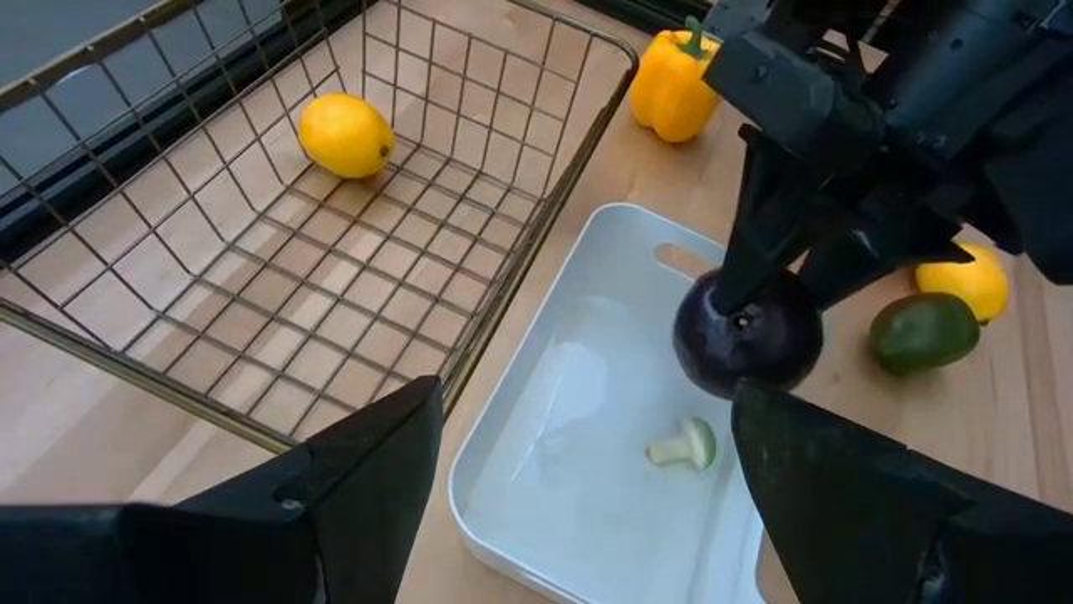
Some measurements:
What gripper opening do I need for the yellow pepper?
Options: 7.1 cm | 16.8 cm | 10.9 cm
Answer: 7.1 cm
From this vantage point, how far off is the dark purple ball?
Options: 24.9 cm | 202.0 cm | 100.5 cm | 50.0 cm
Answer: 24.9 cm
